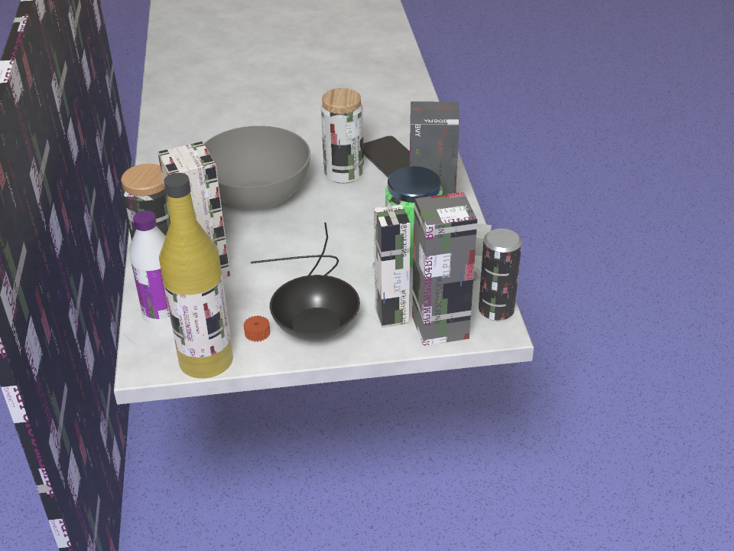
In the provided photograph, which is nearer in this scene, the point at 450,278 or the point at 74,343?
the point at 450,278

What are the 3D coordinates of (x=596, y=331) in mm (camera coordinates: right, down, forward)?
(552, 135, 2363)

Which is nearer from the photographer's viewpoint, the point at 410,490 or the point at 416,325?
the point at 416,325

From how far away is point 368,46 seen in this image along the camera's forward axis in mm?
2123

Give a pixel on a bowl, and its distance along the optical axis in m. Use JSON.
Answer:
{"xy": [258, 165], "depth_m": 1.729}

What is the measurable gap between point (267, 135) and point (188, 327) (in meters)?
0.533

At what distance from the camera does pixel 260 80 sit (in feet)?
6.594

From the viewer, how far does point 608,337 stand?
234.7 centimetres

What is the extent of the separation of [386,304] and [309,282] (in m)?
0.130

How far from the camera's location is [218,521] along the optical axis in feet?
6.399

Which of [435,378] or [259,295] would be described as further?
[435,378]

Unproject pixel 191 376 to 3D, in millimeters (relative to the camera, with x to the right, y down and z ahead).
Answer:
(-241, 138, 1351)

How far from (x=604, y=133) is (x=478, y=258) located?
5.489ft

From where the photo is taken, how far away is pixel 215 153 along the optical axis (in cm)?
169.6

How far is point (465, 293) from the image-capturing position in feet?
4.415

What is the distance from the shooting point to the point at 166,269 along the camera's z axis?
1.240 metres

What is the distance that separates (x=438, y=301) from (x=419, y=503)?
76.2 centimetres

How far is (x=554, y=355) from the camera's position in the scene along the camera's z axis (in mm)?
2302
